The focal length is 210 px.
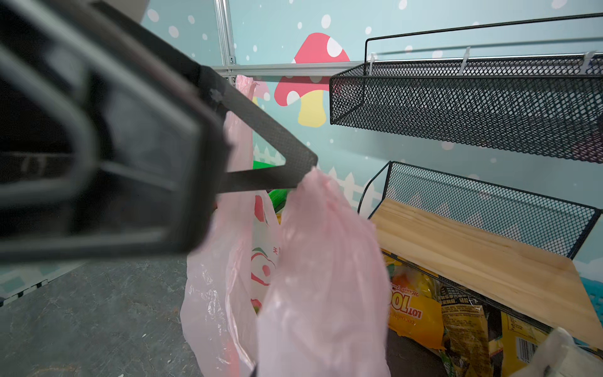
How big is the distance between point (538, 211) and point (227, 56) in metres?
0.92

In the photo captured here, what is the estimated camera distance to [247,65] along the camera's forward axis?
0.71 metres

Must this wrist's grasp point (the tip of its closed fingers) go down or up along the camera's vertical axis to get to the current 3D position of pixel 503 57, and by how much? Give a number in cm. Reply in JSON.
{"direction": "up", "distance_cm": 23.2}

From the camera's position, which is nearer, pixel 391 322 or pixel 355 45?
pixel 391 322

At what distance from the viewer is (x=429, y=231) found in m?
0.39

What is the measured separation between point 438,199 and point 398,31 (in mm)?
361

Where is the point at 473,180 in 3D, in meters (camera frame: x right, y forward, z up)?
(0.371, 0.441, -0.001)

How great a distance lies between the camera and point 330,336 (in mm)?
61

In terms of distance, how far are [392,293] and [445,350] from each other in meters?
0.10

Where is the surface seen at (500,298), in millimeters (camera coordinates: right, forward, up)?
(266, 275, -145)

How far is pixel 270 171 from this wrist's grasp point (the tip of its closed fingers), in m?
0.06

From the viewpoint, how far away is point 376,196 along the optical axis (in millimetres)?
600

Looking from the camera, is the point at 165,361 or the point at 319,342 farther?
the point at 165,361

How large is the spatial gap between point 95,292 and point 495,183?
0.89m

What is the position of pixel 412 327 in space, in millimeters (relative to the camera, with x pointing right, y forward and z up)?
(190, 344, -224)

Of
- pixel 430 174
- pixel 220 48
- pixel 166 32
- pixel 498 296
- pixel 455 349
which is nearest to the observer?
pixel 498 296

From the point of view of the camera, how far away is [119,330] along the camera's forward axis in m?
0.41

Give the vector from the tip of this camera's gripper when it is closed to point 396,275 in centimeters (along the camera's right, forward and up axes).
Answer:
(19.0, 30.2, -11.7)

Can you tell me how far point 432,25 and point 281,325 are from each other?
1.780ft

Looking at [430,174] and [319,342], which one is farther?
[430,174]

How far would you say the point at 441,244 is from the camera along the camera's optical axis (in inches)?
14.12

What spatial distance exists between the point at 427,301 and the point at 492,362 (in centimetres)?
9.5

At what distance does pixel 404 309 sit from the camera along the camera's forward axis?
359mm

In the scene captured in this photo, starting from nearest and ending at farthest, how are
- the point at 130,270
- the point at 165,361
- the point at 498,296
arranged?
the point at 498,296
the point at 165,361
the point at 130,270

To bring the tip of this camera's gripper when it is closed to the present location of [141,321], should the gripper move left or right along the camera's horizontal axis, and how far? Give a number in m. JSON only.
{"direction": "left", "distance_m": 0.308}

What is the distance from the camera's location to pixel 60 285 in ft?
1.61

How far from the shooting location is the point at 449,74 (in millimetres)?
381
